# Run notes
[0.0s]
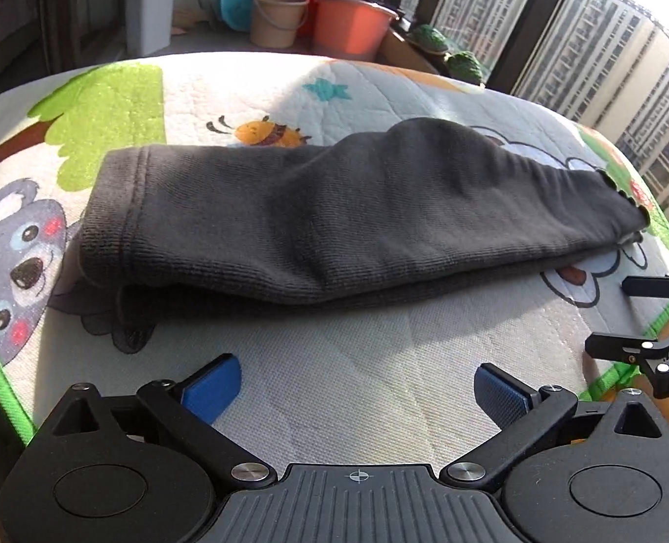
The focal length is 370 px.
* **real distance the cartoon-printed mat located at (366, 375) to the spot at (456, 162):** 15.4 cm
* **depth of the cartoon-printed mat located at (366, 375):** 15.9 cm
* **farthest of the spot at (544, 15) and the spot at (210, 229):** the spot at (544, 15)
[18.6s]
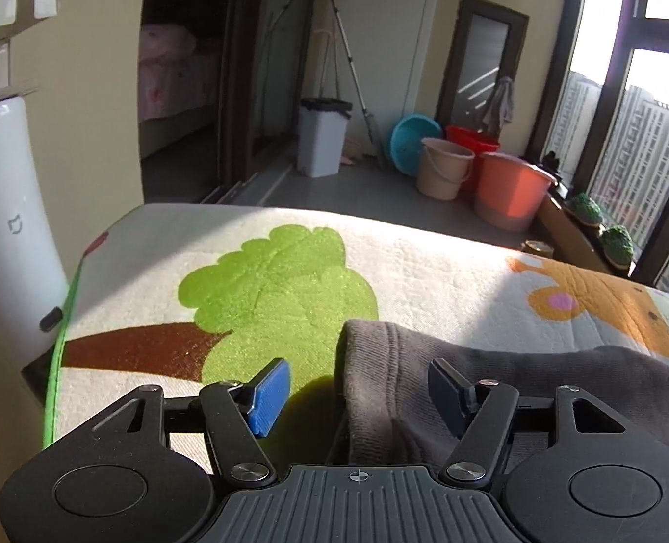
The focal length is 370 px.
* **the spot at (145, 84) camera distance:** 133.9 cm
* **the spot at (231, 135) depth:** 132.8 cm
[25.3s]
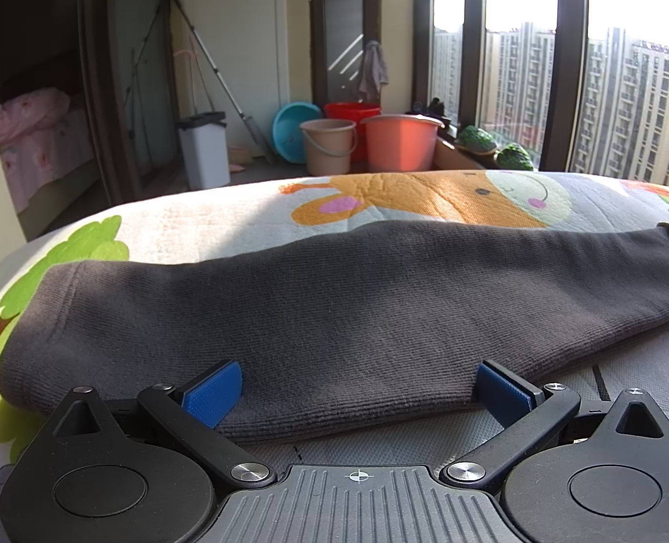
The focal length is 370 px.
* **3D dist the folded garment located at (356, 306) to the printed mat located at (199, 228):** 17.1 cm
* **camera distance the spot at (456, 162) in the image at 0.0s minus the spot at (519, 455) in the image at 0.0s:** 16.7 cm
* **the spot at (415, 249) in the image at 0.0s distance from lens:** 18.5 cm
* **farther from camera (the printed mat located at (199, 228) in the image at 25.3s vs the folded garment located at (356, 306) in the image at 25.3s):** the printed mat
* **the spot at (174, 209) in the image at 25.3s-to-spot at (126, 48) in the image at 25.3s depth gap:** 114.3 cm
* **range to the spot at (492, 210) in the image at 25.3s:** 30.8 cm
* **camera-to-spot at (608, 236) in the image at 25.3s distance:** 21.9 cm
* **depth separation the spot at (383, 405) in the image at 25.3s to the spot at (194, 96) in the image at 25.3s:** 170.0 cm
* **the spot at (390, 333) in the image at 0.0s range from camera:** 17.3 cm
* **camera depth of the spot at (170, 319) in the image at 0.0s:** 15.6 cm
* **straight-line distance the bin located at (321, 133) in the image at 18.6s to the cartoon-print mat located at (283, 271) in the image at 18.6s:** 151.2 cm
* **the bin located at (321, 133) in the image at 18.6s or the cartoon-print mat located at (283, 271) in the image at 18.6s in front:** the cartoon-print mat
